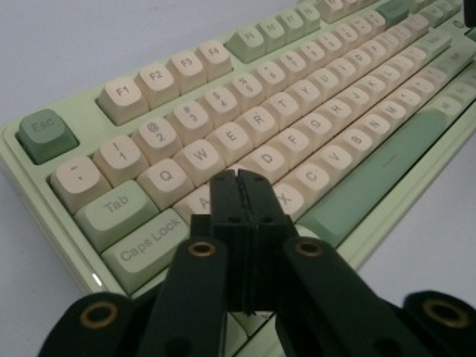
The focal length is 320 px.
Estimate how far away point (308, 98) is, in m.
0.173
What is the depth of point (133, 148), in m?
0.135
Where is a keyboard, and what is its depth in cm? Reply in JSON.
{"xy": [335, 98], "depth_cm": 18.0}
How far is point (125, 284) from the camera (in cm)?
11.2
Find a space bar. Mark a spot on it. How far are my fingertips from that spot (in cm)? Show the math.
Where the fingertips would meet: pixel (230, 200), depth ≈ 11.4 cm
Space bar: pixel (335, 216), depth ≈ 13.6 cm
Ahead = object depth − fingertip depth = 13.6 − 11.4 = 2.2 cm
Right of the fingertips ≈ 4.6 cm
Down from the fingertips ≈ 0.8 cm
Straight-line distance = √(ahead² + right² + down²) = √(2.2² + 4.6² + 0.8²) = 5.2 cm
